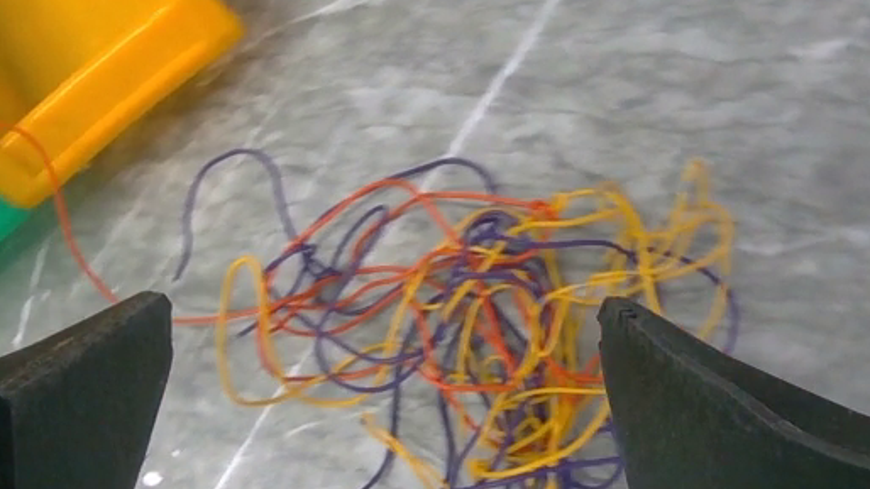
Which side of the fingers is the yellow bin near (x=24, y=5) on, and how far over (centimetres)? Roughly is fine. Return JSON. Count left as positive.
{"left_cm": 18}
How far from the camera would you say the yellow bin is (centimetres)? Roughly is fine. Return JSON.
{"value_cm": 35}
